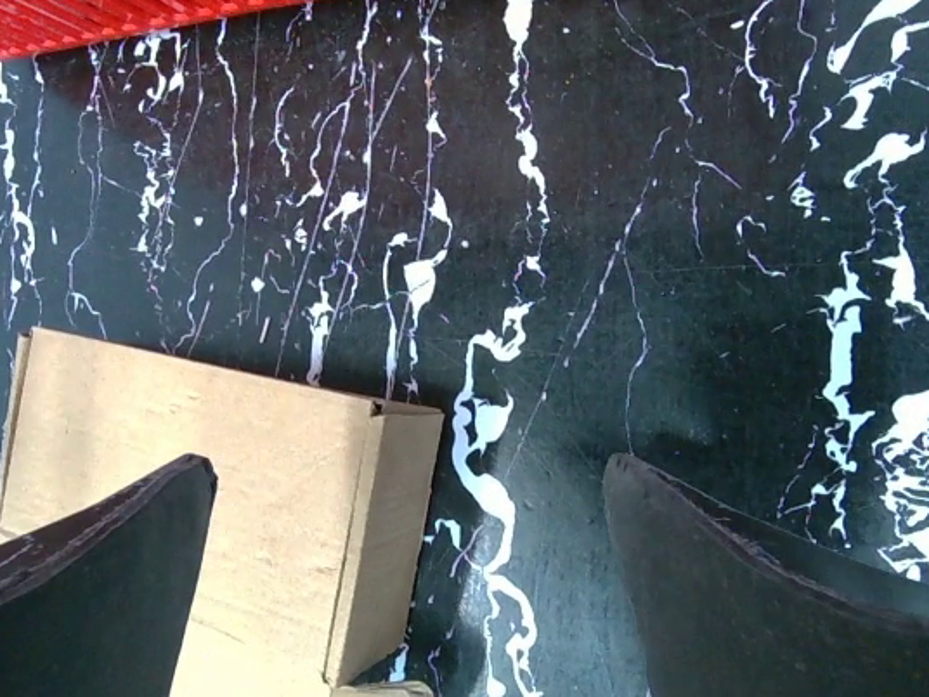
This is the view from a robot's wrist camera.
Q: Would the test x > width / 2 evaluate to true for the paper box at 300,605?
A: no
Q: Is there more horizontal room between the paper box at 300,605 and the left edge of the photo than between it and the right edge?
A: no
